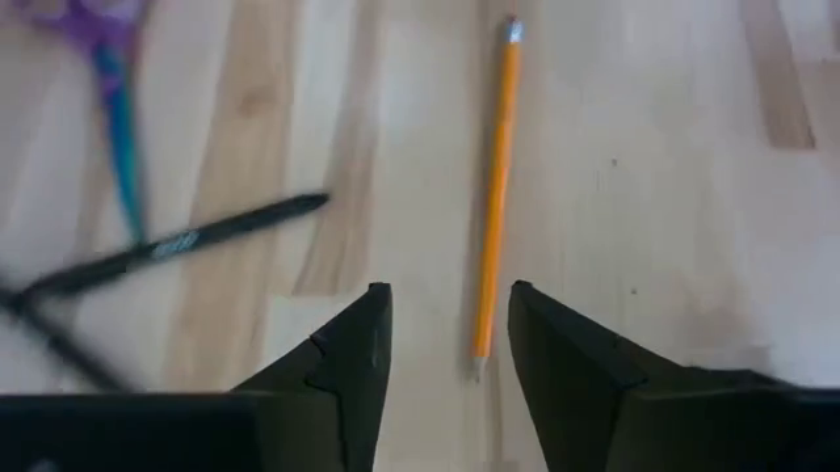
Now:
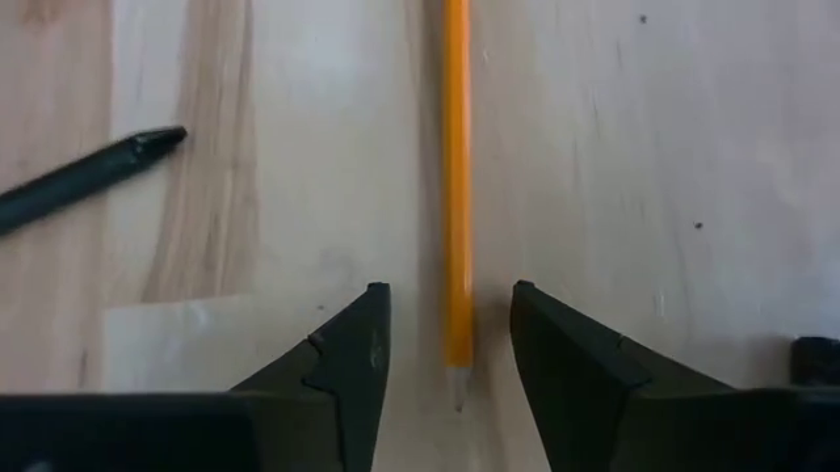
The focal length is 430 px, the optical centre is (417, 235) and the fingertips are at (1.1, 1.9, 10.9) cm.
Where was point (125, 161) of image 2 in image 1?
[291, 210]
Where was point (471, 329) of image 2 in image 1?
[490, 331]
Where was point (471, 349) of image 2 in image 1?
[488, 346]
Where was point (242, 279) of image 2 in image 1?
[354, 287]
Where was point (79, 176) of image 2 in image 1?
[263, 215]
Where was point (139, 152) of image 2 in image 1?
[300, 206]
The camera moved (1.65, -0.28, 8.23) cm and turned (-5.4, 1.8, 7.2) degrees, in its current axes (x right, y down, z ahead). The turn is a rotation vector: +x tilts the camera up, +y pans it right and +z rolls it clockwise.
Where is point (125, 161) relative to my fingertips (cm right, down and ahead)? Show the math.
Match in image 1: (291, 210)
Lens distortion: small
Without the rotation = (291, 210) rotated by (5.4, -1.8, -7.2) degrees = (270, 186)
Disparity in x = 270 - 125 = 145 px
Pixels from centre = 270 - 417 = -147 px
Depth = (focal length * move right - pixels from centre * move ahead) / disparity = (430 * 1.65 - (-147) * 8.23) / 145 = (709.5 - (-1209.81)) / 145 = 1919.31 / 145 = 13.2 cm
Right of the camera = (x - centre x) * depth / focal length = (125 - 417) * 13.2 / 430 = -9.0 cm
Down from the camera = (y - centre y) * depth / focal length = (161 - 235) * 13.2 / 430 = -2.3 cm
Offset = (right, down, depth) - fingertips = (-9.0, -2.3, 13.2) - (1.1, 1.9, 10.9) = (-10.1, -4.2, 2.3) cm
Between the fingers? no
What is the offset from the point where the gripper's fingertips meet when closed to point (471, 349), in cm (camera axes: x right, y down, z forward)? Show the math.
Match in image 1: (488, 346)
Lens distortion: small
Without the rotation = (488, 346) rotated by (5.4, -1.8, -7.2) degrees = (484, 295)
Disparity in y = 295 - 349 = -54 px
Pixels from centre = 295 - 235 = 60 px
Depth = (focal length * move down - pixels from centre * move ahead) / disparity = (430 * (-0.28) - 60 * 8.23) / (-54) = (-120.4 - 493.8) / (-54) = -614.2 / (-54) = 11.4 cm
Right of the camera = (x - centre x) * depth / focal length = (471 - 417) * 11.4 / 430 = 1.4 cm
Down from the camera = (y - centre y) * depth / focal length = (349 - 235) * 11.4 / 430 = 3.0 cm
Offset = (right, down, depth) - fingertips = (1.4, 3.0, 11.4) - (1.1, 1.9, 10.9) = (0.3, 1.1, 0.5) cm
Between the fingers? maybe
